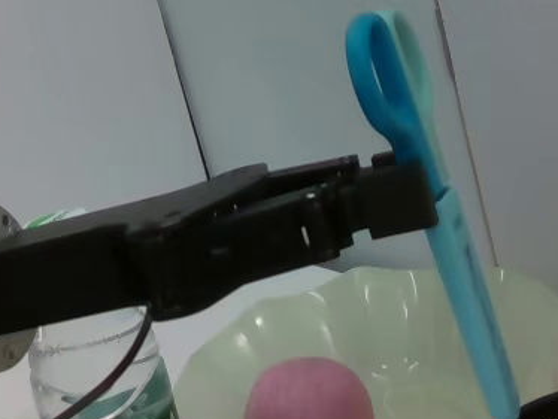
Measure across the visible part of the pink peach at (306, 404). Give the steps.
Real span ≈ 6.3 cm
Endpoints: (246, 404), (370, 404)
Span in pixels = 370 - 246 = 124 px
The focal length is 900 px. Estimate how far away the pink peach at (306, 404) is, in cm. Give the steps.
Distance from the camera = focal length * real span / span in pixels = 900 * 6.3 / 124 = 45.7 cm
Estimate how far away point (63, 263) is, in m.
0.244
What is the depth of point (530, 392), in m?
0.437
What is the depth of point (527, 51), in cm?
52.7
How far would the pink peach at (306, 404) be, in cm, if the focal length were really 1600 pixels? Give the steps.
Distance from the camera = focal length * real span / span in pixels = 1600 * 6.3 / 124 = 81.3 cm
